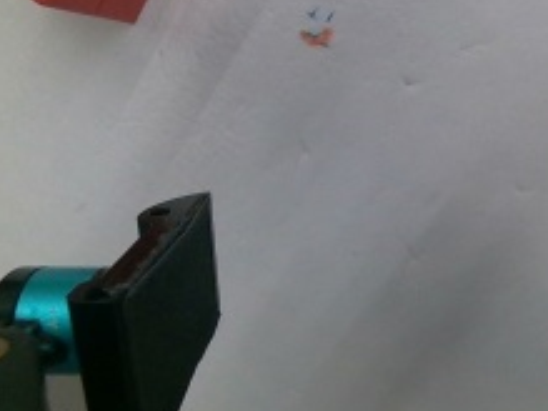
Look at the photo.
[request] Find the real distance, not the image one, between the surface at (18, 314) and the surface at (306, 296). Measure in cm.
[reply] 9.4
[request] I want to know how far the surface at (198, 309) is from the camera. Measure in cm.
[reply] 9.5
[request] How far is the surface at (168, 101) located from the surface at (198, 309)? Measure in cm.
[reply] 8.7
